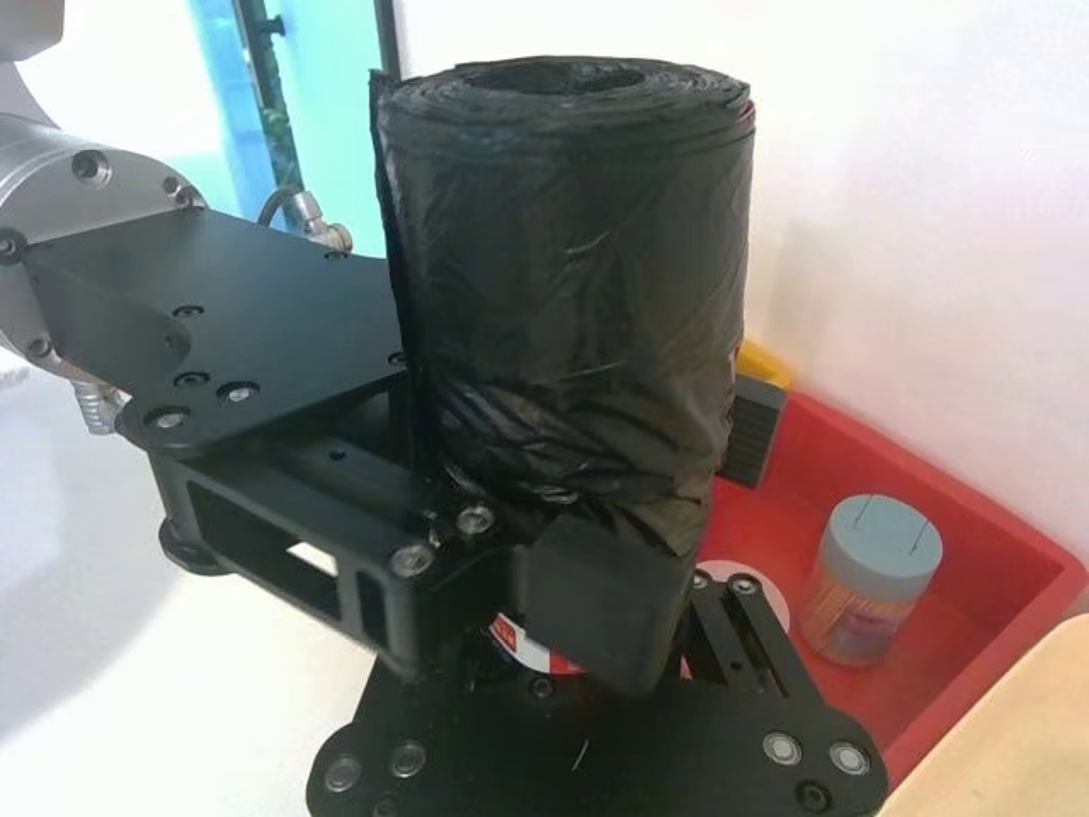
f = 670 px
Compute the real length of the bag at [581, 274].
6.5 cm
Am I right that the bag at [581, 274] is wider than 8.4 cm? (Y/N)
N
